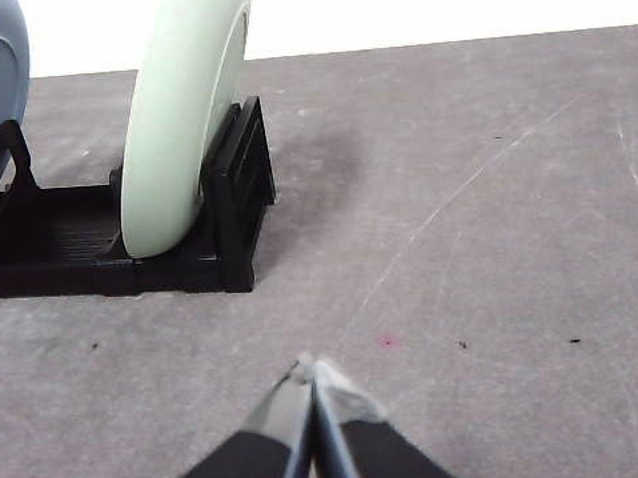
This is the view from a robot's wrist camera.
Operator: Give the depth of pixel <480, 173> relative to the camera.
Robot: 44.5 cm.
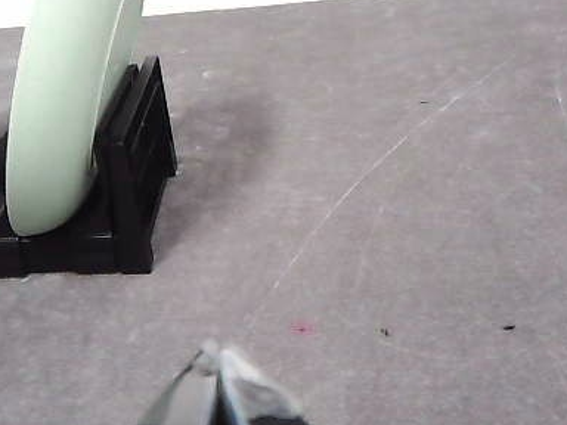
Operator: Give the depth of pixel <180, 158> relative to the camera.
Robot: 45.8 cm.
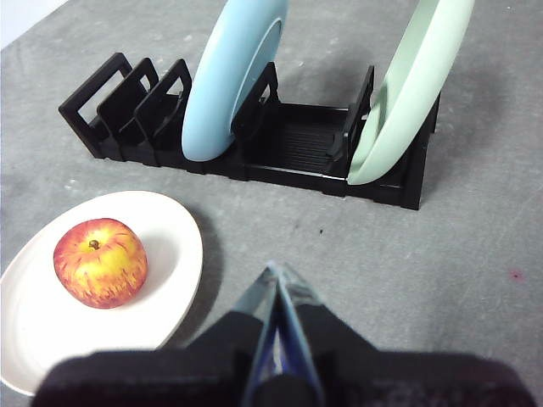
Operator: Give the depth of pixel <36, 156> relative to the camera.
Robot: 52.6 cm.
